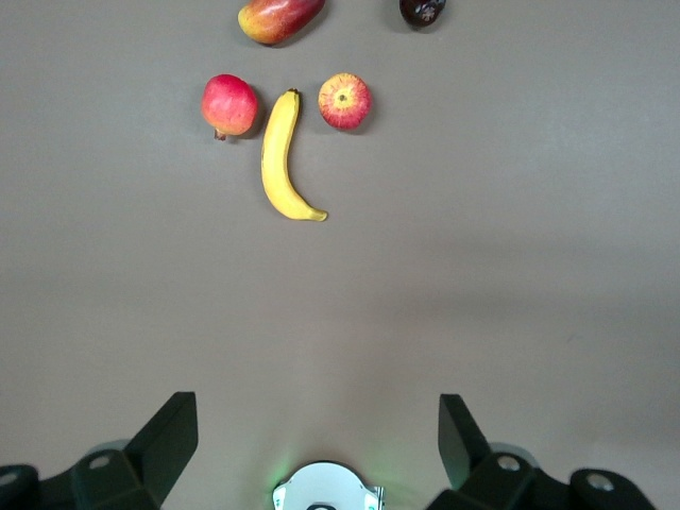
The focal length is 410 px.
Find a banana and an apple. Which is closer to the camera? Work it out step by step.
Banana: at (287, 201), depth ≈ 60.8 cm
Apple: at (345, 101), depth ≈ 54.5 cm
Depths: 54.5 < 60.8
Answer: apple
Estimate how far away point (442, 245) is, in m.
0.642
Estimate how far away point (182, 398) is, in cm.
14.3
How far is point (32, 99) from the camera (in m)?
0.621
